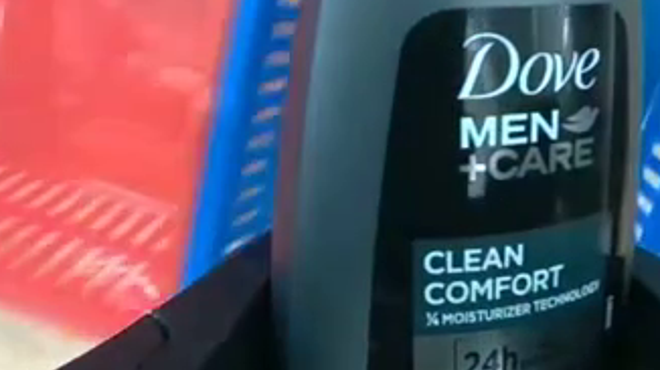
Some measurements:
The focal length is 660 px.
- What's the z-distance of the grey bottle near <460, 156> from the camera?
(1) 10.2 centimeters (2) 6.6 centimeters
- (2)
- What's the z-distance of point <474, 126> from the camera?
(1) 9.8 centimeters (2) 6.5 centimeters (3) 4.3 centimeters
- (2)
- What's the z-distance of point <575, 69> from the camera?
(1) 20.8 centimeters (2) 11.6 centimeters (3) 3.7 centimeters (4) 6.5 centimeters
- (4)
